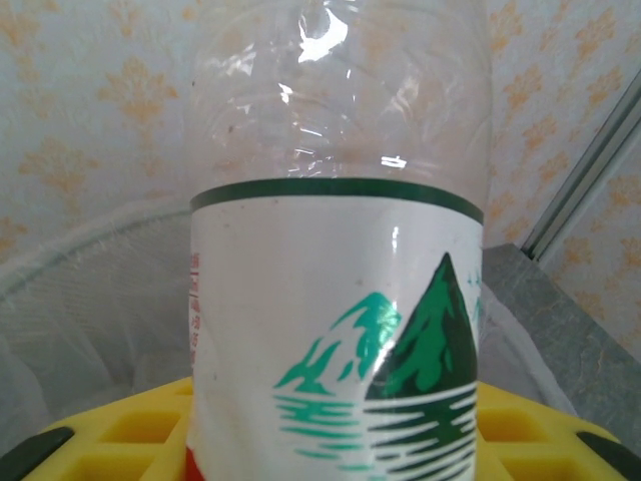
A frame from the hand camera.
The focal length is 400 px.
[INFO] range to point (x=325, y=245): 0.051 metres
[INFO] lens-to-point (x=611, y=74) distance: 0.509 metres
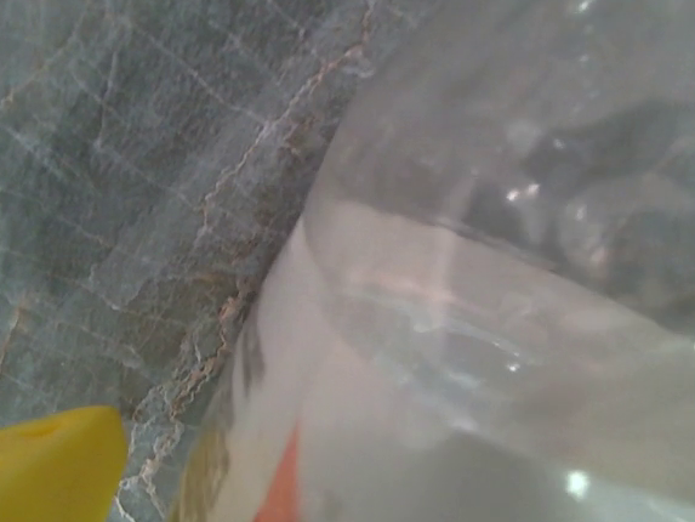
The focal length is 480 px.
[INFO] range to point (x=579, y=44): 0.073 metres
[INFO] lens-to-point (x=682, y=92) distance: 0.073 metres
